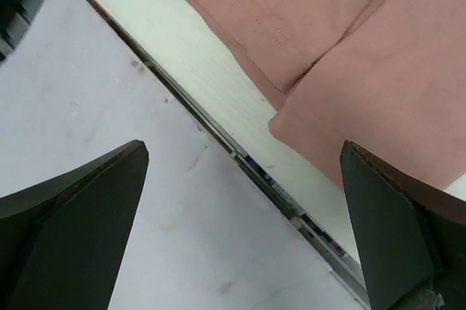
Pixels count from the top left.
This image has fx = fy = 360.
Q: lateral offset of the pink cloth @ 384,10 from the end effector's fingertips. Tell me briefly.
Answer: Roughly 0.077 m right for the pink cloth @ 384,10.
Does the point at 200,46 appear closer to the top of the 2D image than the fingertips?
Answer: Yes.
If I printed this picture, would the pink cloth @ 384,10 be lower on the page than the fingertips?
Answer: No.
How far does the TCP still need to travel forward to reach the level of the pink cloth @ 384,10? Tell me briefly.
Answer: About 0.093 m.
